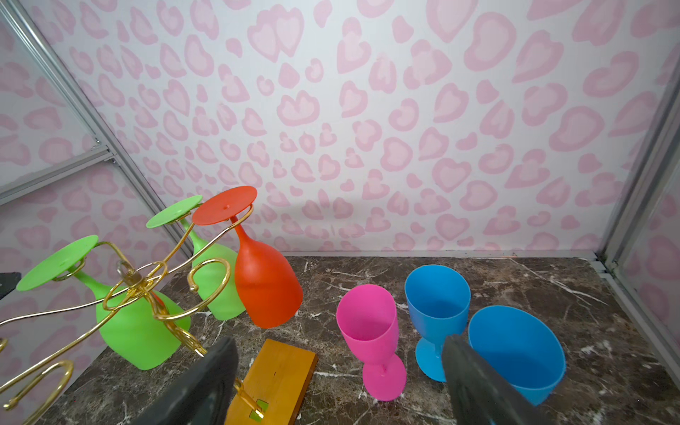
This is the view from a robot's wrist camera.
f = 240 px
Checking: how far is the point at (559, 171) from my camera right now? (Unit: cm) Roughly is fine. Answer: 44 centimeters
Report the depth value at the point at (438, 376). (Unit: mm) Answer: 385 millimeters
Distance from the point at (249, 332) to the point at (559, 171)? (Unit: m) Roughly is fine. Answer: 0.71 meters
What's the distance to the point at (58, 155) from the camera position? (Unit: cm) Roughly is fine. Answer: 60 centimeters
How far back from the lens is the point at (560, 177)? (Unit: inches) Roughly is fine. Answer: 18 inches
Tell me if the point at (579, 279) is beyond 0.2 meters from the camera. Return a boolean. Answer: true
